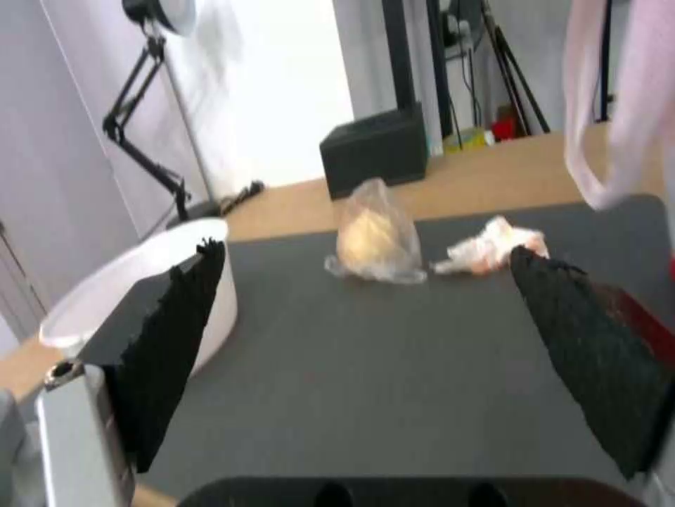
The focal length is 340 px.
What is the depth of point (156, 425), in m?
0.08
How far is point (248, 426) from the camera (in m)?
0.32
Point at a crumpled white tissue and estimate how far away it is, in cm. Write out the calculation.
Pixel: (492, 246)
Edges: (482, 230), (492, 271)
Size in the image = √((492 − 482)² + (271 − 230)²) = 42 px
True size ≈ 4.6 cm
Depth = focal length × true size ÷ size in the image = 340 × 4.6 ÷ 42 = 37.2 cm
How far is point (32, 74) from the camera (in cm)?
104.3
